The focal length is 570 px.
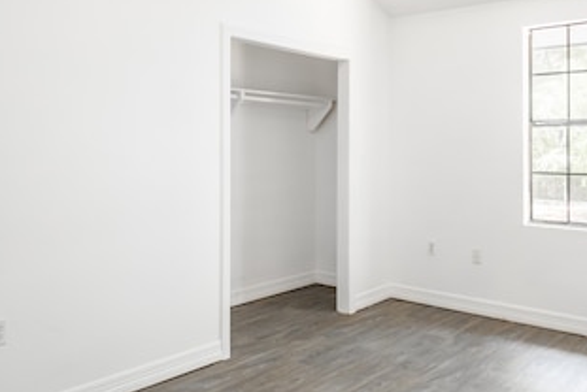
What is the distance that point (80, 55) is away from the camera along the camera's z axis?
3079 mm

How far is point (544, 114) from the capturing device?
13.9 feet

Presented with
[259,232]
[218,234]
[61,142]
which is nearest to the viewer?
[61,142]

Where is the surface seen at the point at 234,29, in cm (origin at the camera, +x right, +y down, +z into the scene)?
(-37, -109, 372)

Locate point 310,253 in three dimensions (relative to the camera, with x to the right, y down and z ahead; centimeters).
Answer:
(20, 57, 578)

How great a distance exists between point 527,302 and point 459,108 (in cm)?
166

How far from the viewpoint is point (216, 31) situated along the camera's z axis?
3.63 m

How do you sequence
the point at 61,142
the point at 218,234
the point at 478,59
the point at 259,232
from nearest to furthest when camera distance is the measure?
the point at 61,142 → the point at 218,234 → the point at 478,59 → the point at 259,232

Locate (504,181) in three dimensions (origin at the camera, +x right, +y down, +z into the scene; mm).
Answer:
(1693, -115, 4359)

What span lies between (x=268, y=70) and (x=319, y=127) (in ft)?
2.74

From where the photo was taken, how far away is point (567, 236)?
4.02m

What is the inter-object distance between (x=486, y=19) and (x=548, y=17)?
517mm

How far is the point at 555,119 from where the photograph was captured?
4164 mm

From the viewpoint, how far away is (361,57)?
4741mm

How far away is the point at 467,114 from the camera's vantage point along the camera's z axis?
14.9ft

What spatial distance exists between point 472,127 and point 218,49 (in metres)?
2.17

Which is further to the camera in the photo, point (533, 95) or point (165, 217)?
point (533, 95)

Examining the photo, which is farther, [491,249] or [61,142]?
[491,249]

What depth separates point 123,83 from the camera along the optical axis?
128 inches

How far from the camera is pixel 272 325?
4.46 m

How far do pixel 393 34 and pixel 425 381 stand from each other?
309cm

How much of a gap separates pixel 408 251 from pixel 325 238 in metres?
1.01

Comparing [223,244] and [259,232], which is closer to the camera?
[223,244]
